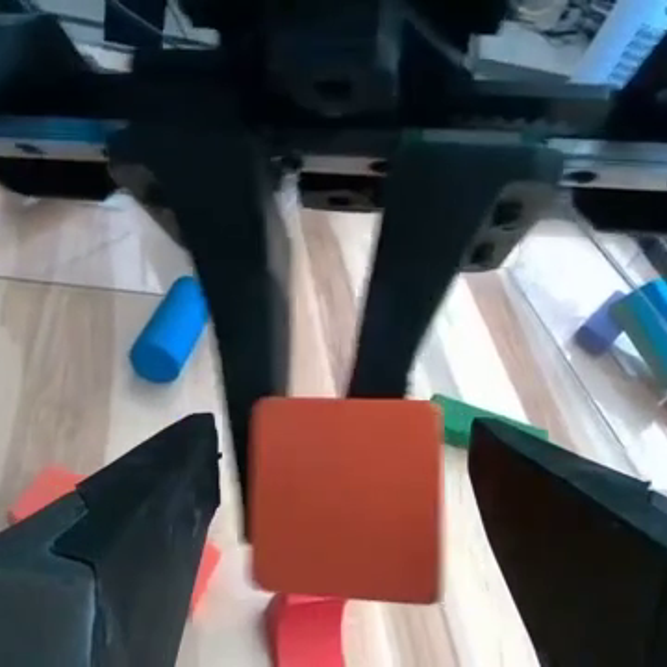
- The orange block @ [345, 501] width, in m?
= 0.029
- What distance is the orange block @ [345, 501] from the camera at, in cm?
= 9.2
